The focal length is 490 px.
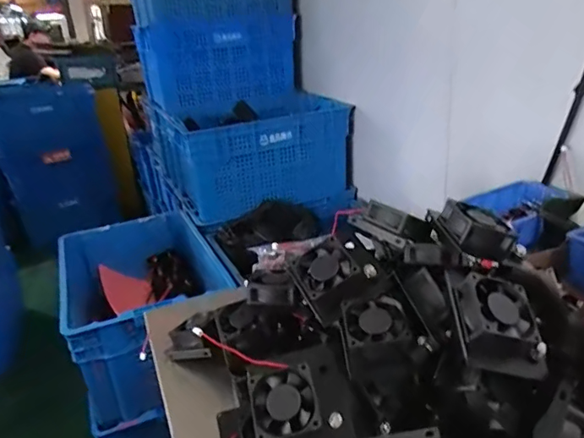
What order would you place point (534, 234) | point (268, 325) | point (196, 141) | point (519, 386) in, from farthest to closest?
point (196, 141) > point (534, 234) > point (268, 325) > point (519, 386)

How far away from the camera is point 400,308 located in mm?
483

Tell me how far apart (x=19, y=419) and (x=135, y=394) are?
0.523m

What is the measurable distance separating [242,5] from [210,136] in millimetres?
518

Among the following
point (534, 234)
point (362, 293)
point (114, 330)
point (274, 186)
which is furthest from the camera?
point (274, 186)

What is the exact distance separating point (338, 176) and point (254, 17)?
0.616 m

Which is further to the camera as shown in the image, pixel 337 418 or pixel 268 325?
pixel 268 325

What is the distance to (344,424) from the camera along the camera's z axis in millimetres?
468

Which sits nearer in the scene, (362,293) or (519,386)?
(519,386)

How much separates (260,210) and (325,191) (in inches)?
9.12

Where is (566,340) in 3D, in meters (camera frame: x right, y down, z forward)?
(0.266, 0.118, 0.477)

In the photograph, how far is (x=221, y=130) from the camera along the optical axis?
1419 millimetres

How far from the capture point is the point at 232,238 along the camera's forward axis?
150.2 cm

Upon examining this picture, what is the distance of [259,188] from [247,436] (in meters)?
1.134

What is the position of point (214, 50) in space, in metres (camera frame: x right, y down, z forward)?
(-0.263, -0.571, 1.667)

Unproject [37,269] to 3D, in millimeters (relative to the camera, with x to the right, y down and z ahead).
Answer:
(-1360, 269, 2640)

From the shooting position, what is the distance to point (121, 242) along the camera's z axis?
1609 millimetres

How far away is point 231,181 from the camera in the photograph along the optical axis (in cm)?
154.2

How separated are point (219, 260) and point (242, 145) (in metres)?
0.353

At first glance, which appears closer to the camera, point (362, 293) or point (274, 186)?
point (362, 293)

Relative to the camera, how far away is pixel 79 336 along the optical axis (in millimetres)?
1112

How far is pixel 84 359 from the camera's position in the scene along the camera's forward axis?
3.735 ft

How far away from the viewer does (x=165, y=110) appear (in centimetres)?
168.0
